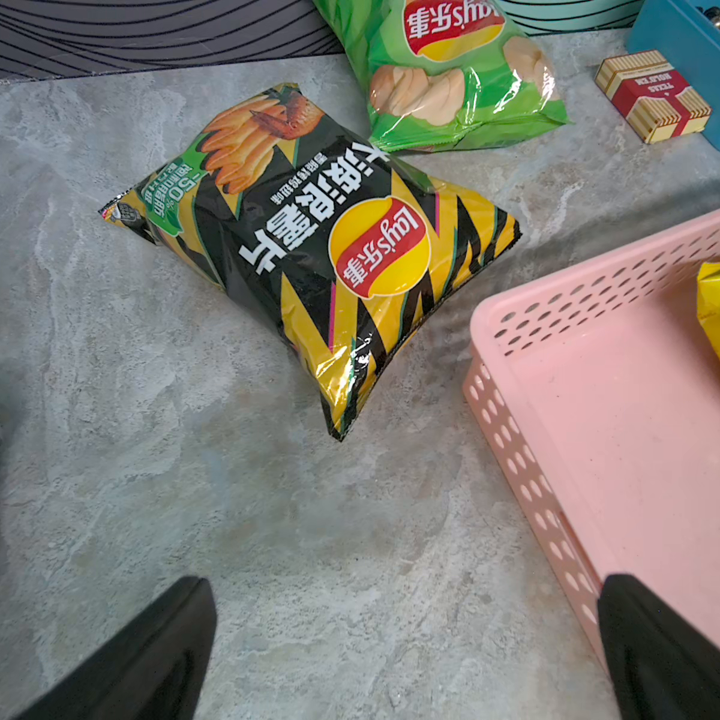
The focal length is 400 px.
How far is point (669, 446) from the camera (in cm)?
25.8
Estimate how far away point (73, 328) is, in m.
0.259
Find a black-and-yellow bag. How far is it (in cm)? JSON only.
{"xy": [338, 241], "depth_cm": 22.2}
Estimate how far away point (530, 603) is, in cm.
21.8
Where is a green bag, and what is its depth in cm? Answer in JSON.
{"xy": [455, 76], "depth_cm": 29.0}
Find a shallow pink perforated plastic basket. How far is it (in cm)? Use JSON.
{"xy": [650, 491], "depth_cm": 24.6}
